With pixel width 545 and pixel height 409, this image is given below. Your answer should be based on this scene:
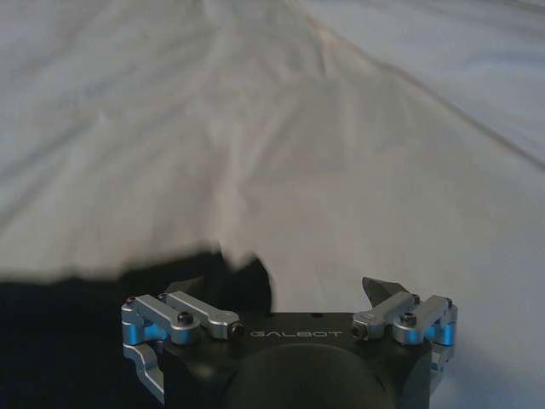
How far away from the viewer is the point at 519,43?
1.156 ft

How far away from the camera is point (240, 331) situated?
0.404ft

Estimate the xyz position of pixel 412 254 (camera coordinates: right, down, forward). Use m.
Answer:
(0.107, 0.034, 0.245)

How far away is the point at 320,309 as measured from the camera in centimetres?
22.2

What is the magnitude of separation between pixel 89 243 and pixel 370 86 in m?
0.382

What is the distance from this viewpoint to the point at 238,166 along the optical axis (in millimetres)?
338

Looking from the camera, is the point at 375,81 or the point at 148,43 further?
the point at 148,43

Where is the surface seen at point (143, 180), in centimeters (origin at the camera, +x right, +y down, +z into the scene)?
(-12.3, -2.7, 32.8)

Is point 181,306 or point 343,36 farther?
point 343,36

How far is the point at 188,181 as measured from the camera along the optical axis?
326 mm

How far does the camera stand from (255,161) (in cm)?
34.1

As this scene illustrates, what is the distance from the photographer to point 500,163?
0.313 m

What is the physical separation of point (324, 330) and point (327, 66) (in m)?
0.513

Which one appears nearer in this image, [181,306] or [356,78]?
[181,306]

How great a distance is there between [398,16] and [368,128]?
0.265m

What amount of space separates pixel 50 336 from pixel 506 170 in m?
0.386

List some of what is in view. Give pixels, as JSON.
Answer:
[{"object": "shirt", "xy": [204, 267]}]

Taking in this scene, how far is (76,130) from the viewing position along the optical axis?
1.311ft
